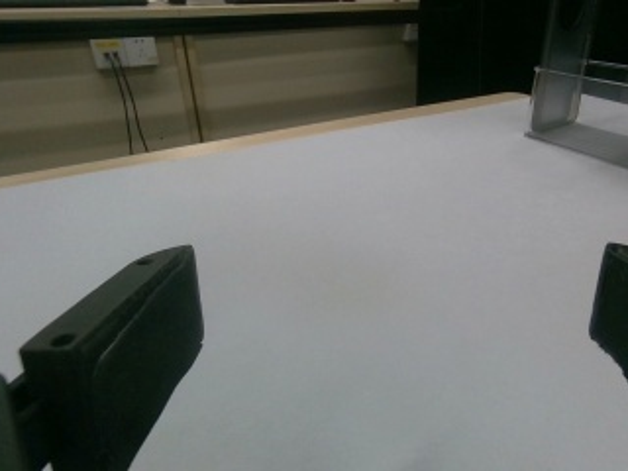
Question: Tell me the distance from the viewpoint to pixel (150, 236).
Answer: 30.2 centimetres

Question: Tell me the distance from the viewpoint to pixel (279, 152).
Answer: 42.2 centimetres

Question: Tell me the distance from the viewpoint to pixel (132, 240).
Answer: 30.0 centimetres

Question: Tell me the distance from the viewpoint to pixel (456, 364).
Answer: 19.3 centimetres

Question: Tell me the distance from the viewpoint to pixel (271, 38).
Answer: 149.5 centimetres

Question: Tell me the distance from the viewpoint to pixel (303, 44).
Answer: 155.8 centimetres

